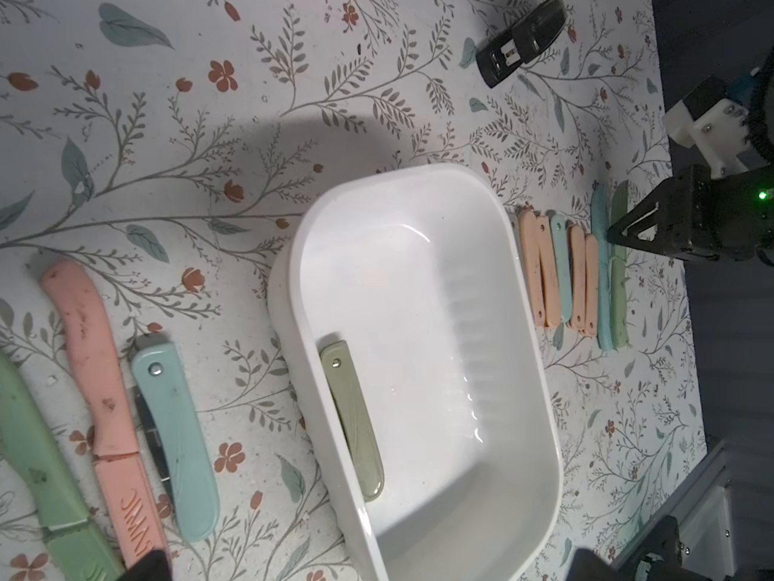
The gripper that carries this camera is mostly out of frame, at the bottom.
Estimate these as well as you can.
Determine if the end effector, advanced 0.03 metres along its pointing direction, would still be short of the green sheathed knife located at 89,564. Reply YES or NO. YES
How far are the tips of the gripper jaws from the pink sheathed knife located at 93,357? Reply in plain English. Straight-line range from the fingertips to the pink sheathed knife located at 93,357: 0.159 metres.
Should the end effector go left or right so it's aligned with the green sheathed knife located at 89,564? Use a full sentence. Compared with the jaws, the green sheathed knife located at 89,564 is off to the left.
